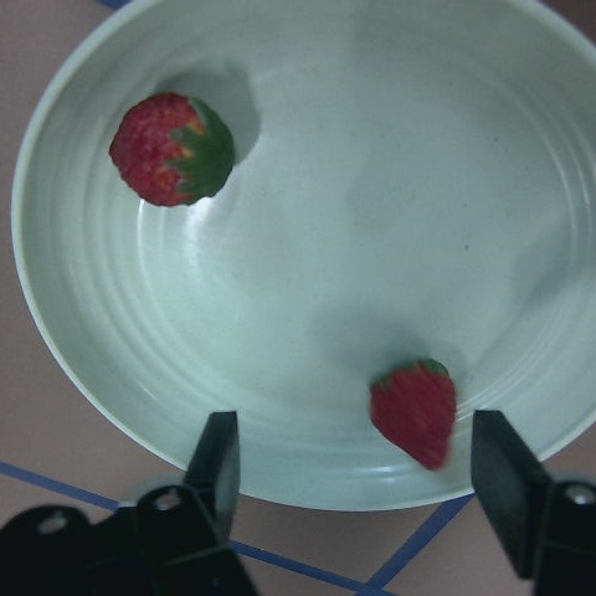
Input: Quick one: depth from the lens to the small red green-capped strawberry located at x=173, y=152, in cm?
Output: Roughly 15.4 centimetres.
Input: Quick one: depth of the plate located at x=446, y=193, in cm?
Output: Roughly 17.7 centimetres.
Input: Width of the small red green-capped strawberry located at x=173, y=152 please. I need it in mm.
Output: Looks like 32 millimetres.
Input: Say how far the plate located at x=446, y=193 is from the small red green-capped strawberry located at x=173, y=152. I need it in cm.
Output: My estimate is 8.1 centimetres.
